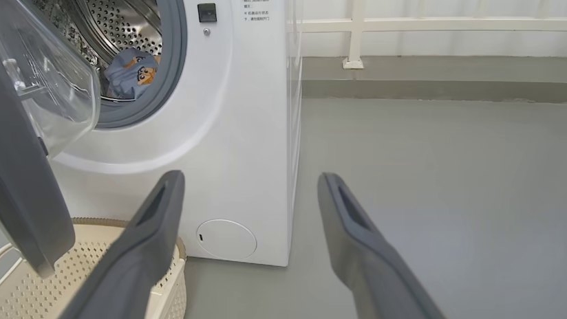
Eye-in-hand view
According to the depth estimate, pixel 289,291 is 59.2 centimetres from the camera.
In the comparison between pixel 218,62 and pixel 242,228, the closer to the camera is pixel 218,62.
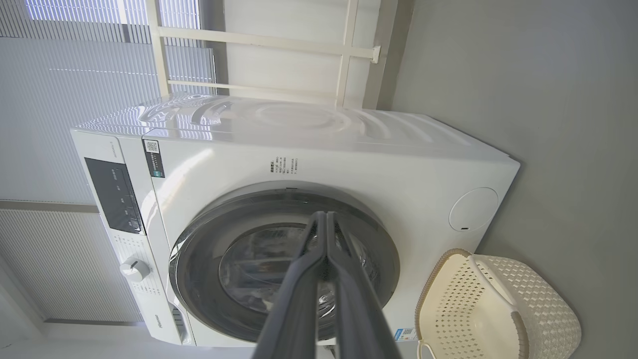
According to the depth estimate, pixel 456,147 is 47.0 centimetres from the camera.
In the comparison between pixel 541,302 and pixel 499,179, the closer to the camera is pixel 541,302.
